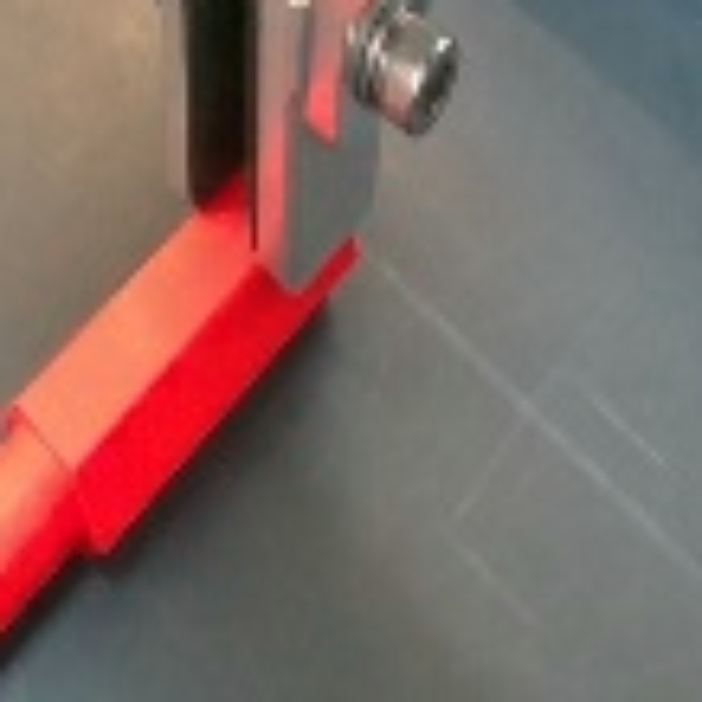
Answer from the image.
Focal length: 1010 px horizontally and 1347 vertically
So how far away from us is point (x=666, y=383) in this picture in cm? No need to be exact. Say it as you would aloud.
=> Seventeen centimetres.
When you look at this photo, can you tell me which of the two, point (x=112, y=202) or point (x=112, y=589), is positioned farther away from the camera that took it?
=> Point (x=112, y=202).
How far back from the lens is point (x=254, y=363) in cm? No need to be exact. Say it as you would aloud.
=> Sixteen centimetres.
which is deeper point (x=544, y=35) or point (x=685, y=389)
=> Point (x=544, y=35).
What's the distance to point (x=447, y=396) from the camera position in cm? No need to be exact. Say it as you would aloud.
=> Seventeen centimetres.
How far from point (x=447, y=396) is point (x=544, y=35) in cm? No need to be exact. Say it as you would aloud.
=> Seven centimetres.
